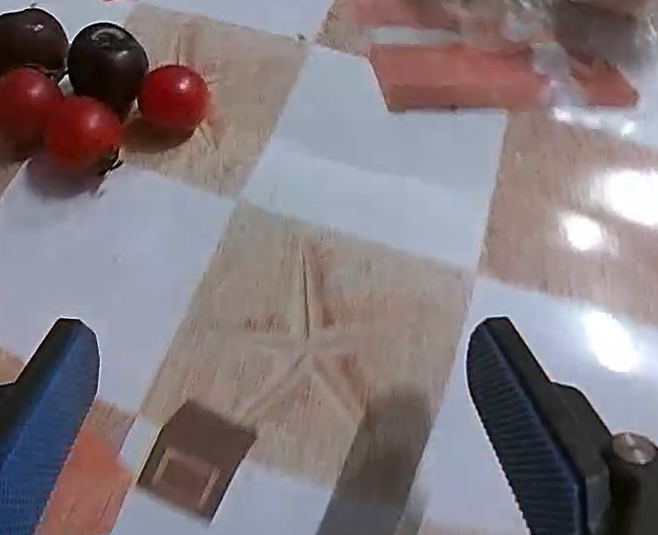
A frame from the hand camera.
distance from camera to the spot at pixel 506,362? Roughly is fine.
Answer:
0.10m
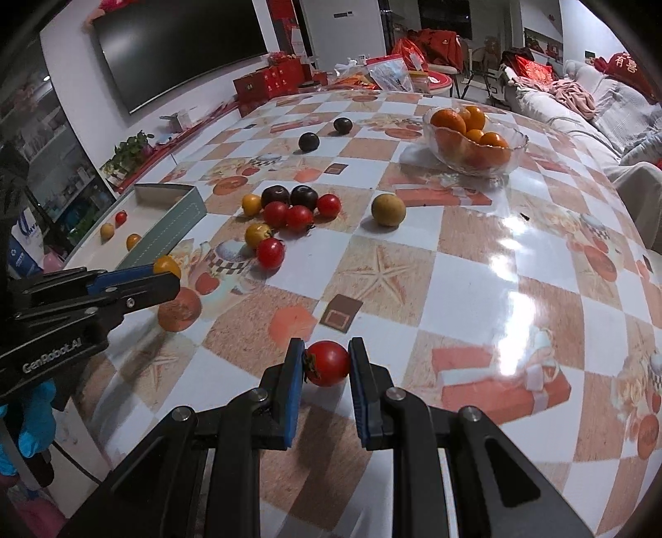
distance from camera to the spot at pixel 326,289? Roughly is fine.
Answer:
0.17m
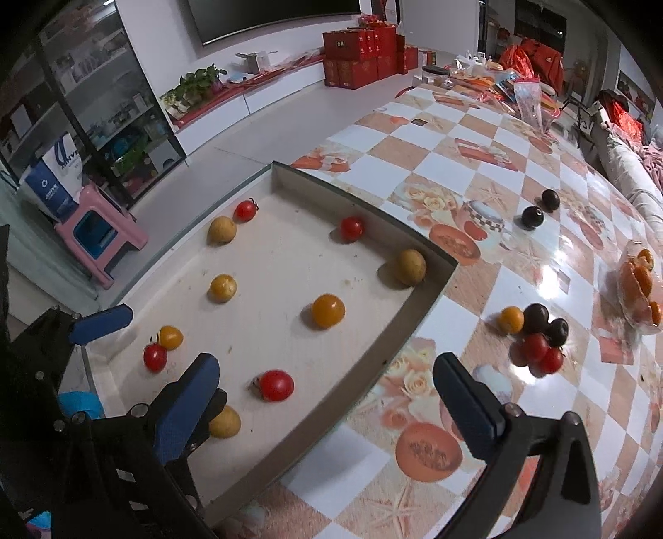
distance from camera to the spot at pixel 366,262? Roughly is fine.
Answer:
0.21m
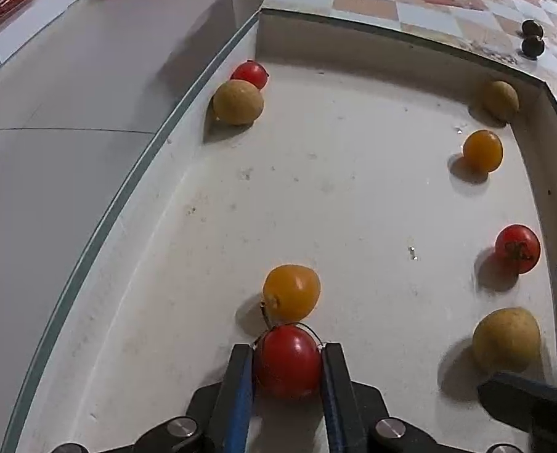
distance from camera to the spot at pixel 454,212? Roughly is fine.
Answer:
0.17m
